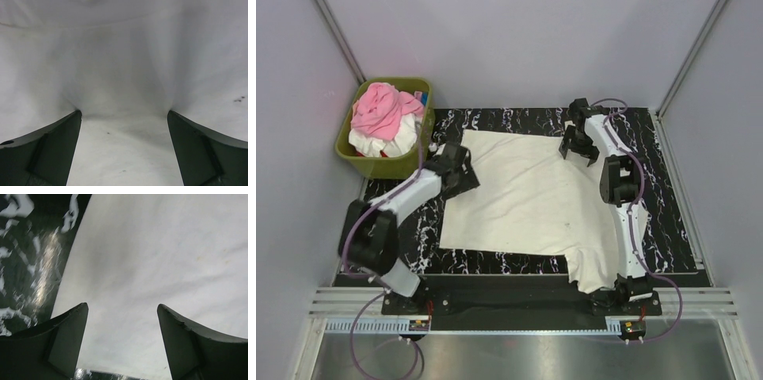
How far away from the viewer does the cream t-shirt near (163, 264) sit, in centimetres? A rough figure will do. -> Close to 21 centimeters.
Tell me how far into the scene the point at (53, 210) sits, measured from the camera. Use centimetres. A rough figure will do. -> Roughly 17 centimeters.
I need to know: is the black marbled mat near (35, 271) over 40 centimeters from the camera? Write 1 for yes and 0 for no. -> 0
